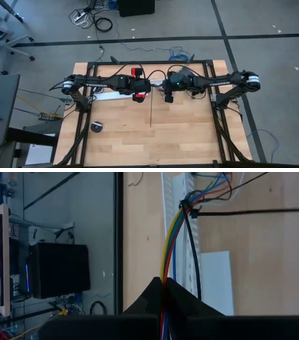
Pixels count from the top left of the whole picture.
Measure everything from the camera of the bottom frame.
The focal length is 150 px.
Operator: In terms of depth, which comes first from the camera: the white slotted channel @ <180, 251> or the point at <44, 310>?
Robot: white slotted channel @ <180, 251>
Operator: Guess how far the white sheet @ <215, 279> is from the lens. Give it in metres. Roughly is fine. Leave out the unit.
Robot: 0.3
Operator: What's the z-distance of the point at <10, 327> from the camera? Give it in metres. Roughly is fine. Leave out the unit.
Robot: 3.3
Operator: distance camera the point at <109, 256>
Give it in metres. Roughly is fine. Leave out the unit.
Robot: 1.8
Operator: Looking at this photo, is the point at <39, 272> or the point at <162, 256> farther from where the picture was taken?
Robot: point at <39, 272>
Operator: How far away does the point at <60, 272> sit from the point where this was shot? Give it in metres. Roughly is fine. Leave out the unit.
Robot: 1.8
